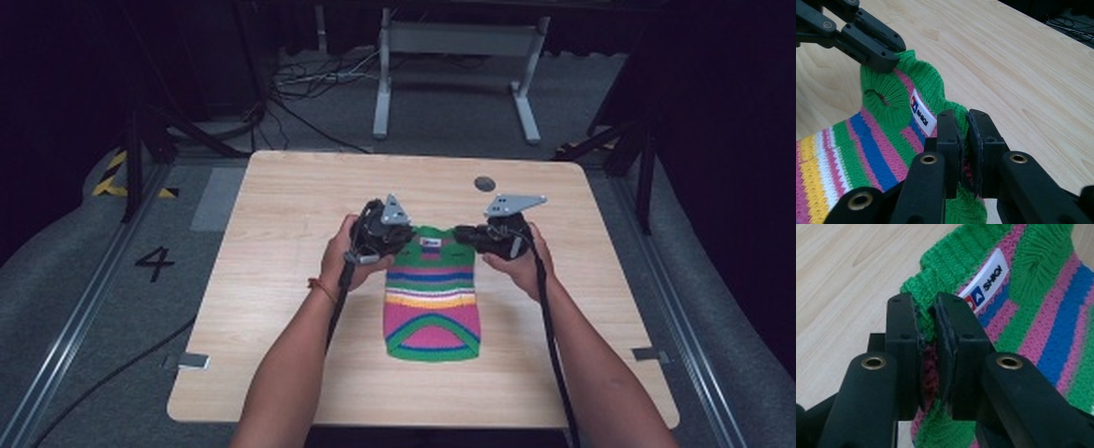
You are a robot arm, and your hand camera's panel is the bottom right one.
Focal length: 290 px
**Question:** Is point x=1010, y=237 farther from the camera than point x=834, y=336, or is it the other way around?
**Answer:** Point x=834, y=336

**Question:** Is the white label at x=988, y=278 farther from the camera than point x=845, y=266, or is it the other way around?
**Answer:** Point x=845, y=266

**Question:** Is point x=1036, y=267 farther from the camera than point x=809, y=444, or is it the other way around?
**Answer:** Point x=1036, y=267

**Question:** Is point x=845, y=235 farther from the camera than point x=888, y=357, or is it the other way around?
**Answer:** Point x=845, y=235

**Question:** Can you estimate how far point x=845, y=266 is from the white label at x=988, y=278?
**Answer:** 14.4 centimetres

